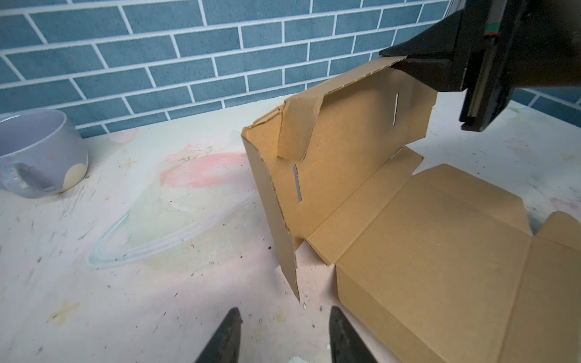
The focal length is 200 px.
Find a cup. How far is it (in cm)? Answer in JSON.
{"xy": [43, 148], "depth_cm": 25.7}
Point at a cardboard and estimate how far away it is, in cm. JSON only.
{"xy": [463, 289], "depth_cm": 18.5}
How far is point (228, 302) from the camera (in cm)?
20.6
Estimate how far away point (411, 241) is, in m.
0.215
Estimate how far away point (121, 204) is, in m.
0.294
